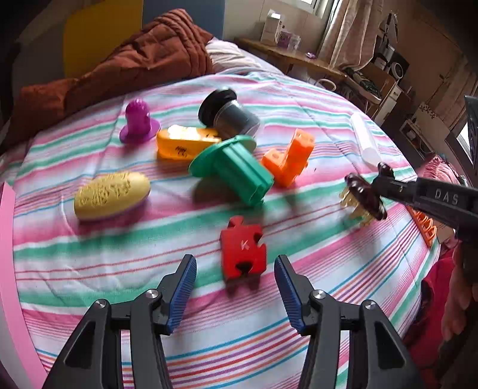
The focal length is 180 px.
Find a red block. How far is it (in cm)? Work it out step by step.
Position in the image: (243, 258)
Endpoints: (221, 249), (265, 246)
Size in pixels = √((265 - 221)² + (249 - 246)²) = 44 px
Real size ≈ 3.2 cm
Distance = focal length · real size / size in pixels = 180 · 3.2 / 44 = 13.1 cm
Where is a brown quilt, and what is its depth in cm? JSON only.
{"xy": [127, 68], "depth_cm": 20.9}
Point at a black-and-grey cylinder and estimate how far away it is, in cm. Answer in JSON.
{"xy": [221, 112], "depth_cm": 18.1}
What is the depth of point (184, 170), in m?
0.176
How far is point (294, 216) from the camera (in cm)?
16.8
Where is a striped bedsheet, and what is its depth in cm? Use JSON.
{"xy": [236, 339], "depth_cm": 10.4}
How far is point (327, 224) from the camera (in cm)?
16.9
